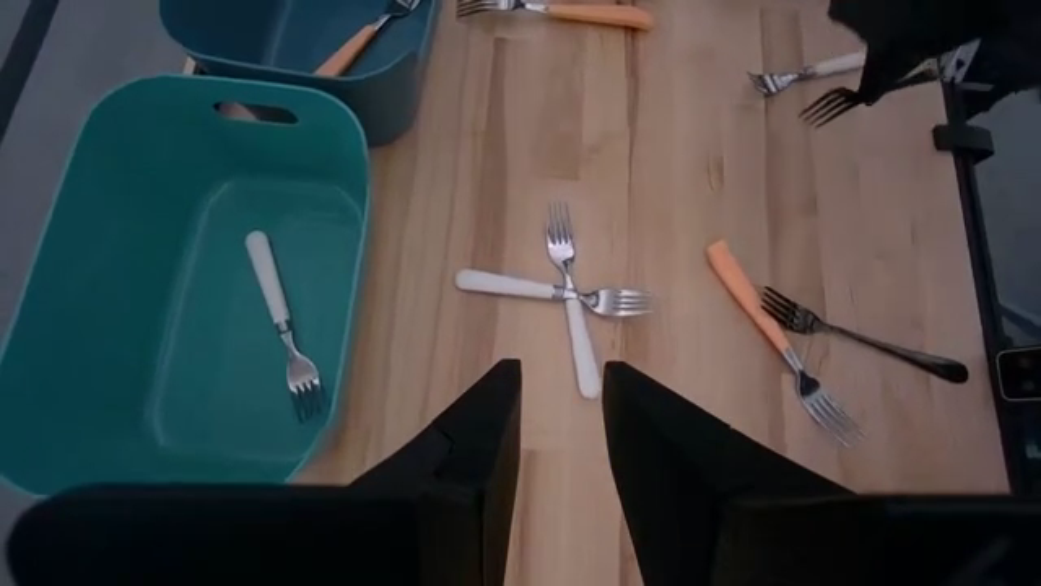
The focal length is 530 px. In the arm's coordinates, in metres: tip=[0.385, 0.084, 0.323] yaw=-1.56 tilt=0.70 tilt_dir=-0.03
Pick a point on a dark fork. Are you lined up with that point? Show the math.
Dark fork: pixel (792, 316)
Going straight down, the gripper lands at: (524, 462)
Error right in the image ≈ 0.239 m
Error up in the image ≈ 0.123 m
Image right, in the arm's axes = (cos(yaw), sin(yaw)) = (cos(-1.56), sin(-1.56)) = (0.011, -1.000)
Image up, in the arm's axes = (-sin(yaw), cos(yaw)) = (1.000, 0.011)
Move = error right × image right + error up × image up = 0.239 × (0.011, -1.000) + 0.123 × (1.000, 0.011) = (0.126, -0.238) m
Goal = tip + move = (0.385, 0.084) + (0.126, -0.238) = (0.511, -0.154) m
Length of the move = √(0.126² + (-0.238)²) = 0.269 m
Lined up (within 0.02 m)? 0.269 ≥ 0.02, so no
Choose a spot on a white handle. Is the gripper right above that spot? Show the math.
White handle: pixel (257, 246)
Going straight down, the gripper lands at: (524, 462)
Error right in the image ≈ -0.225 m
Error up in the image ≈ 0.172 m
Image right, in the arm's axes = (cos(yaw), sin(yaw)) = (cos(-1.56), sin(-1.56)) = (0.011, -1.000)
Image up, in the arm's axes = (-sin(yaw), cos(yaw)) = (1.000, 0.011)
Move = error right × image right + error up × image up = -0.225 × (0.011, -1.000) + 0.172 × (1.000, 0.011) = (0.170, 0.227) m
Goal = tip + move = (0.385, 0.084) + (0.170, 0.227) = (0.555, 0.311) m
Length of the move = √(0.170² + 0.227²) = 0.284 m
Lined up (within 0.02 m)? 0.284 ≥ 0.02, so no
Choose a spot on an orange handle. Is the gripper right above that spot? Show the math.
Orange handle: pixel (721, 259)
Going straight down, the gripper lands at: (524, 462)
Error right in the image ≈ 0.176 m
Error up in the image ≈ 0.172 m
Image right, in the arm's axes = (cos(yaw), sin(yaw)) = (cos(-1.56), sin(-1.56)) = (0.011, -1.000)
Image up, in the arm's axes = (-sin(yaw), cos(yaw)) = (1.000, 0.011)
Move = error right × image right + error up × image up = 0.176 × (0.011, -1.000) + 0.172 × (1.000, 0.011) = (0.174, -0.174) m
Goal = tip + move = (0.385, 0.084) + (0.174, -0.174) = (0.559, -0.090) m
Length of the move = √(0.174² + (-0.174)²) = 0.246 m
Lined up (within 0.02 m)? 0.246 ≥ 0.02, so no
